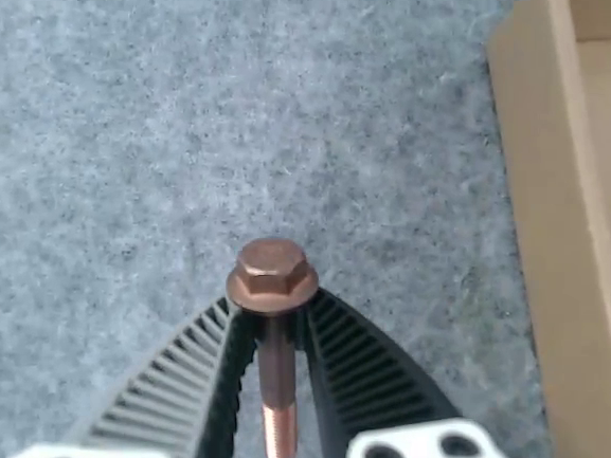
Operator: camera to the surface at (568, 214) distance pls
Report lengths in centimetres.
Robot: Roughly 13.8 centimetres from the viewpoint.
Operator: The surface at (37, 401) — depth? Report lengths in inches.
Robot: Approximately 5.9 inches.
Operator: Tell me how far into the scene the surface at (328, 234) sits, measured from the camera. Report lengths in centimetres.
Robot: Looks like 16.6 centimetres.
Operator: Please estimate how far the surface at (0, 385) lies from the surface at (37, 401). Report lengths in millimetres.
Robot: Close to 13 millimetres.
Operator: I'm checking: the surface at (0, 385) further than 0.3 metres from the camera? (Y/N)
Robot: N
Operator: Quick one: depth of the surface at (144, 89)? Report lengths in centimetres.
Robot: Looks like 17.5 centimetres.
